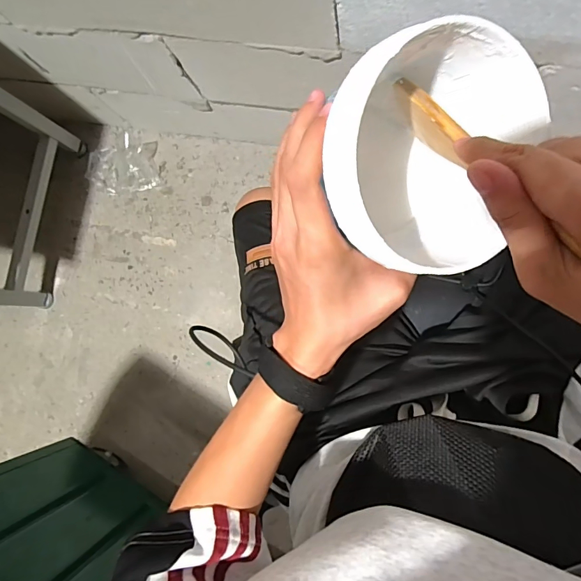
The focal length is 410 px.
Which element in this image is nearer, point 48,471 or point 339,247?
point 339,247

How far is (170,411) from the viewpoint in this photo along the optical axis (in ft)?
3.312

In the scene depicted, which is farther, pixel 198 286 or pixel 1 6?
pixel 198 286

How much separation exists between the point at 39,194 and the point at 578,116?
1113mm

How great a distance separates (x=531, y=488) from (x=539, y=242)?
23.1 centimetres

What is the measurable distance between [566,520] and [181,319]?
0.847 meters

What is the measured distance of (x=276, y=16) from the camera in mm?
587

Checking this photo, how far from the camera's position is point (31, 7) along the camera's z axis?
26.31 inches

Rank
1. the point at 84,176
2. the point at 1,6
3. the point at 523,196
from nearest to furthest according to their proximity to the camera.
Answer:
the point at 523,196 → the point at 1,6 → the point at 84,176

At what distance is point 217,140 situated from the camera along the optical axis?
1036 mm

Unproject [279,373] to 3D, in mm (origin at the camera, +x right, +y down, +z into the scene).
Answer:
(-8, 59, 292)

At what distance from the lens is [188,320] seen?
1000mm

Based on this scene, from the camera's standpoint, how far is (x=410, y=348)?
0.486m

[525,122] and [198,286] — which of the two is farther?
[198,286]

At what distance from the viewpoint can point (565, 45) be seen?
0.541 meters

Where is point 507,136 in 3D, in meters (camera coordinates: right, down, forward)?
(0.132, -0.093, 0.250)

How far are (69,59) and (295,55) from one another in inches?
18.43

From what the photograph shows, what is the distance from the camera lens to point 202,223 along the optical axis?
40.04 inches

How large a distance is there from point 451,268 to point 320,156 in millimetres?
96

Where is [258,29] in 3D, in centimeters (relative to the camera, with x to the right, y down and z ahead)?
(-4.7, -39.2, 61.7)

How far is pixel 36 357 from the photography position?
39.82 inches

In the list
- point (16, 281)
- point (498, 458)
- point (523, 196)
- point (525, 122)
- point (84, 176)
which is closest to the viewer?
point (523, 196)

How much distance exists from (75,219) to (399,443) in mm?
996
